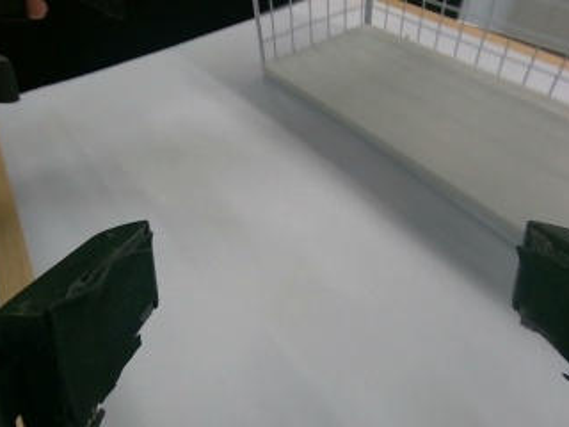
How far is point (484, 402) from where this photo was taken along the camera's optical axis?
0.189 metres

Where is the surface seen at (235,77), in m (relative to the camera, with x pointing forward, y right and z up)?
(0.433, -0.054, 0.152)

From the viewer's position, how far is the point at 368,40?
436mm

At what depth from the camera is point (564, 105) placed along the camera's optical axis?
12.45 inches

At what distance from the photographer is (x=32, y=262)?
285 millimetres

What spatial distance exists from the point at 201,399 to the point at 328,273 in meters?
0.104

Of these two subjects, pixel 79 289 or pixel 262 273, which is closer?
pixel 79 289

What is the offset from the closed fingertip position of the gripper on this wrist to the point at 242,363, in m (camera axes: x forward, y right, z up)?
(0.105, -0.037, -0.076)

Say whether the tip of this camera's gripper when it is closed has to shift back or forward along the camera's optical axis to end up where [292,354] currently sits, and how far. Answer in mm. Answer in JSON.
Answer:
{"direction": "forward", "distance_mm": 105}

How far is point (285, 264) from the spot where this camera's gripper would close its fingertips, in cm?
15.0

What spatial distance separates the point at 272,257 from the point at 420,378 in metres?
0.117

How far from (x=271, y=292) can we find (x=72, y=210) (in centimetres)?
18.5

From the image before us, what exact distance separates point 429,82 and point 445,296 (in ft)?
0.731

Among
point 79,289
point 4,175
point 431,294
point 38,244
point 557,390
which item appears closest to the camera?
point 79,289

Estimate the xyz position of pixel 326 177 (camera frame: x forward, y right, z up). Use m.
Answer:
(0.311, 0.034, 0.029)

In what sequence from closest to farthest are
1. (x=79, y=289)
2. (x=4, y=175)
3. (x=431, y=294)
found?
(x=79, y=289) < (x=431, y=294) < (x=4, y=175)

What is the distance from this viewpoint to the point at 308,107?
1.239 ft

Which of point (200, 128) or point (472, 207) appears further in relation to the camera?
point (200, 128)

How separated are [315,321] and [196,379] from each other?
0.074 metres

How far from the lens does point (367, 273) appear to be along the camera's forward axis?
0.247m

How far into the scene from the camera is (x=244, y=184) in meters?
0.317

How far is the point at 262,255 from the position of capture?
267mm

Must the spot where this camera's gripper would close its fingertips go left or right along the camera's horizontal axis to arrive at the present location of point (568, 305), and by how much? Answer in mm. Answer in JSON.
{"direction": "right", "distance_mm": 42}

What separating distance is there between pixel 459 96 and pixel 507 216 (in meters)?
0.143

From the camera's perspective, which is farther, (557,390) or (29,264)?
(29,264)

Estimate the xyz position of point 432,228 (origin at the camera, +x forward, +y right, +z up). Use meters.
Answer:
(0.264, 0.103, -0.010)

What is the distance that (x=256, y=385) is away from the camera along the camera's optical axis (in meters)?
0.208
